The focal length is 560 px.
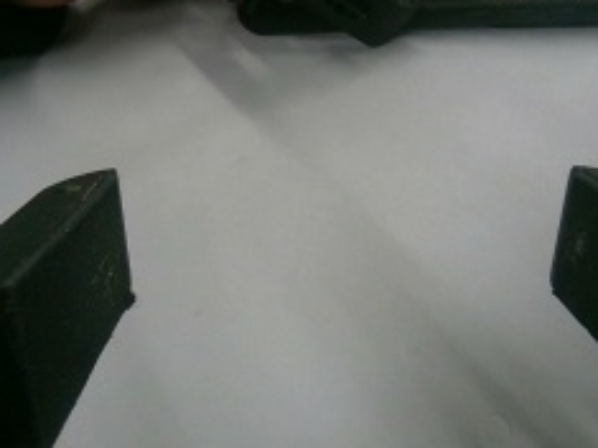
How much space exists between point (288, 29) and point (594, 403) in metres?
0.180

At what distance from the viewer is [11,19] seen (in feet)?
0.884

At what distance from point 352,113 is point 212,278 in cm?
8.0

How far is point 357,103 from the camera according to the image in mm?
207

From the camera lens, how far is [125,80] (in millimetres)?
253

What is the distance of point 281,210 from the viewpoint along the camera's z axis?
7.48 inches

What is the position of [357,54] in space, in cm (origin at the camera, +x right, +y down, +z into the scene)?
(2.4, -6.8, 22.1)

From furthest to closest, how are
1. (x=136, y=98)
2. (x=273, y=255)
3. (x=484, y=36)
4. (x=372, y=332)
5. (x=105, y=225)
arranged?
(x=136, y=98), (x=484, y=36), (x=273, y=255), (x=372, y=332), (x=105, y=225)

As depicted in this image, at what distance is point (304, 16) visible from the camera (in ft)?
0.763

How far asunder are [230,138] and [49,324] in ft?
0.487

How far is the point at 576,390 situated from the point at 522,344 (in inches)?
0.64

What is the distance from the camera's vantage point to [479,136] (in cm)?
18.4

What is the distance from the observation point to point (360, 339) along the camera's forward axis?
158 mm

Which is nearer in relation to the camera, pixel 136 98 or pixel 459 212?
pixel 459 212

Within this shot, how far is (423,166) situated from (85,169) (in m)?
0.137

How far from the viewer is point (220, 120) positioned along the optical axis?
222 millimetres

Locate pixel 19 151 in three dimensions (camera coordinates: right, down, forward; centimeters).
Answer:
(-12.5, -3.2, 24.6)

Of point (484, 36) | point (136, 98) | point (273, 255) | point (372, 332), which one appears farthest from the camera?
point (136, 98)

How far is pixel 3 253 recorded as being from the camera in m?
0.073

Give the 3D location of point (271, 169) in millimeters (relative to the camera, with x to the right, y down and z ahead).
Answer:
(-10, -20, 201)

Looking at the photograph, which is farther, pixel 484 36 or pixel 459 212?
pixel 484 36

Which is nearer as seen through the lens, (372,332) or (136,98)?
(372,332)

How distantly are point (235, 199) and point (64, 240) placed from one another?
12.0cm
